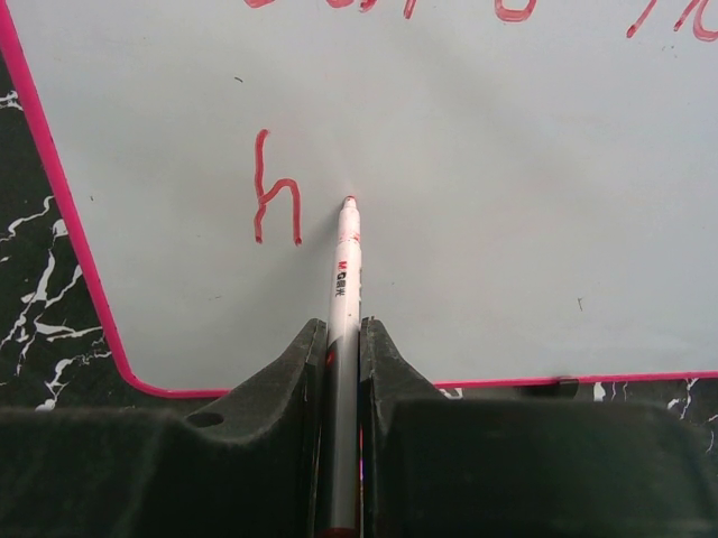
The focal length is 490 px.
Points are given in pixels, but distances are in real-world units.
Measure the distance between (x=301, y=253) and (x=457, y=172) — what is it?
0.074 m

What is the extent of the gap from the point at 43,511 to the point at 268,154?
16.1cm

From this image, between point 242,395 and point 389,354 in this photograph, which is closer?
point 242,395

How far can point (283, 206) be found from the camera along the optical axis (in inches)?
7.69

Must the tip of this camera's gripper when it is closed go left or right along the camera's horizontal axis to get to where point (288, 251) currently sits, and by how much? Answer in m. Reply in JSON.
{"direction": "left", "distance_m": 0.026}

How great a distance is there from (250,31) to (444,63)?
64mm

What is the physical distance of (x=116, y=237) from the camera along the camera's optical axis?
196 mm

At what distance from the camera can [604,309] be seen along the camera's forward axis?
10.16 inches

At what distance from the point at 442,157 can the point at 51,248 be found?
0.798 ft

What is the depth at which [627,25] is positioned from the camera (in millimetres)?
163

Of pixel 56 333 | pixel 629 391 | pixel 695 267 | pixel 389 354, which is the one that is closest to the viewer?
pixel 389 354

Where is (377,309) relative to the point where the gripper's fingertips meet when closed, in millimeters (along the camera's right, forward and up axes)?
(14, 90, -1)

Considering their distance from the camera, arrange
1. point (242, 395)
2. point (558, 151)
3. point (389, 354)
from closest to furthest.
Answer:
point (242, 395)
point (389, 354)
point (558, 151)

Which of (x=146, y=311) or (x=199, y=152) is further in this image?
(x=146, y=311)

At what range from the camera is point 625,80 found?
17.5cm

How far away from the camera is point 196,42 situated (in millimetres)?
153

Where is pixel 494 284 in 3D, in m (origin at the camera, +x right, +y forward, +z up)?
(0.066, 0.236, -0.007)

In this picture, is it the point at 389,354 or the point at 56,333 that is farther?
the point at 56,333

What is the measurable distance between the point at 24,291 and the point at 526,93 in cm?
29.0

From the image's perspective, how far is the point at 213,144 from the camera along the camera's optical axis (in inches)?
6.91

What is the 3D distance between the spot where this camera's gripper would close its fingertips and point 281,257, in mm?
73

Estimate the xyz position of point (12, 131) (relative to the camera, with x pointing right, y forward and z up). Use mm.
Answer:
(-215, 306, 85)

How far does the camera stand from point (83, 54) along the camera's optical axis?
15.1 centimetres

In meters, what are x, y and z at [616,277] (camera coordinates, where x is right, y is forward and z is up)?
(0.130, 0.243, -0.004)

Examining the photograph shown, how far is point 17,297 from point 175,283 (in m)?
0.138

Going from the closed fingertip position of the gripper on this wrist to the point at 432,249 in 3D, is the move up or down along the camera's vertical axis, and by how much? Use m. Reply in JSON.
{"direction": "up", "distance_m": 0.028}

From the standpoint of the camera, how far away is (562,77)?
0.173 metres
